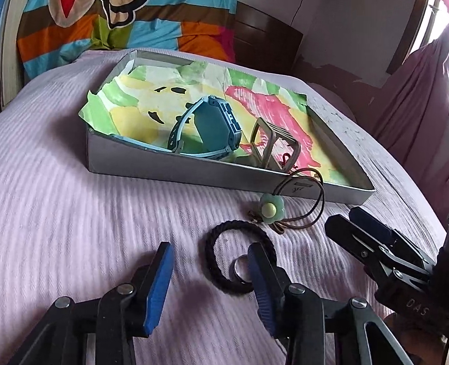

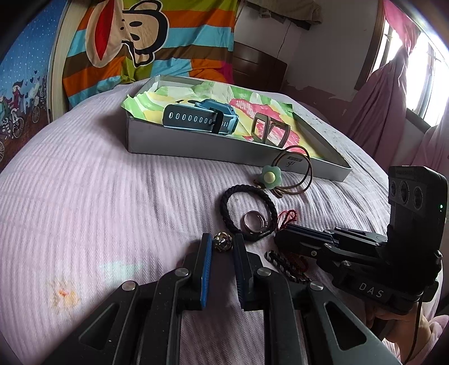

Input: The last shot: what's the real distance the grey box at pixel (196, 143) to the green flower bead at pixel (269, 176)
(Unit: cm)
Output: 7.6
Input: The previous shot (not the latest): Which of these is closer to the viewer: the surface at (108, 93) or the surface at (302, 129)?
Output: surface at (108, 93)
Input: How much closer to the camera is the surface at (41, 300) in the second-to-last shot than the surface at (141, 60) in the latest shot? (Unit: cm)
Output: 77.0
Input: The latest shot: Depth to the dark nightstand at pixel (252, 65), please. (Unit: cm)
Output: 127.7
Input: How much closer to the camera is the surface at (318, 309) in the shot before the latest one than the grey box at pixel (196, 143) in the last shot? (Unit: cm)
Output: 8.9
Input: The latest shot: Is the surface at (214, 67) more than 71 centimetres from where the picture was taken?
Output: yes
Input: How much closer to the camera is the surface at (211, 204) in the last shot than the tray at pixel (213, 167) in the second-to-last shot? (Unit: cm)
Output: 2.4
